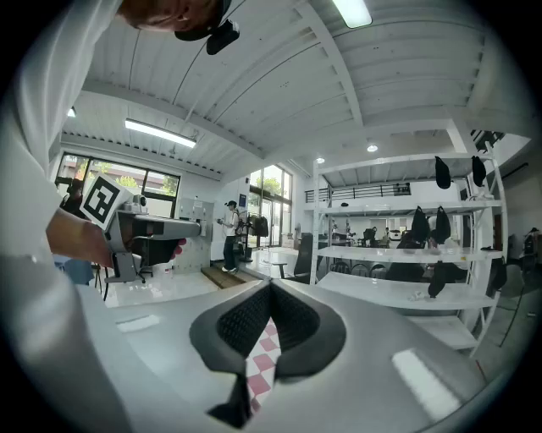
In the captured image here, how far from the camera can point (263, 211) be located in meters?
5.60

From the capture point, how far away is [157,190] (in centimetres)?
271.4

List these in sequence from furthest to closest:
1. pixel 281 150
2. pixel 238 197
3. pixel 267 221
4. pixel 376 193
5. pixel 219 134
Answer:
pixel 376 193 > pixel 267 221 > pixel 238 197 > pixel 281 150 > pixel 219 134

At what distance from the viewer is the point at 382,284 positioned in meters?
1.05

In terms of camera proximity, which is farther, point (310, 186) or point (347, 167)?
point (310, 186)

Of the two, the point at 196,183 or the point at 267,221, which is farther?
the point at 267,221

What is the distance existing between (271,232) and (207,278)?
3.76 meters

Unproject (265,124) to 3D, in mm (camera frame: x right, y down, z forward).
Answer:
(-103, -1480, 1831)

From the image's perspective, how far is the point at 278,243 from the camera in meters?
6.33

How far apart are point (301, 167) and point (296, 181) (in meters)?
0.96

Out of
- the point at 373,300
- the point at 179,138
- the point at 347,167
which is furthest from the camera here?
the point at 179,138

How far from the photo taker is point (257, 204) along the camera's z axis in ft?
17.36

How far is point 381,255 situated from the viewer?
33.09 inches

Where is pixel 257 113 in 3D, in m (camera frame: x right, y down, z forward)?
(-0.219, -1.506, 1.597)

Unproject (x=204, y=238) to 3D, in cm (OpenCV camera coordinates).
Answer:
(-172.1, 60.2, 303.3)

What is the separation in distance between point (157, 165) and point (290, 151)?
3324mm

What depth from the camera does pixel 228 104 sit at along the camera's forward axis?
1390 millimetres

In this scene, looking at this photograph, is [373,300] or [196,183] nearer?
[373,300]

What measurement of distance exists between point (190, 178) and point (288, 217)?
16.579 ft

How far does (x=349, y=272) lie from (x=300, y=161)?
6.21 meters

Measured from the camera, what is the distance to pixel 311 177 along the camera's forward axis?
8.28m

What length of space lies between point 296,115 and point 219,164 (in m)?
2.39

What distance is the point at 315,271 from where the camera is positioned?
46.83 inches
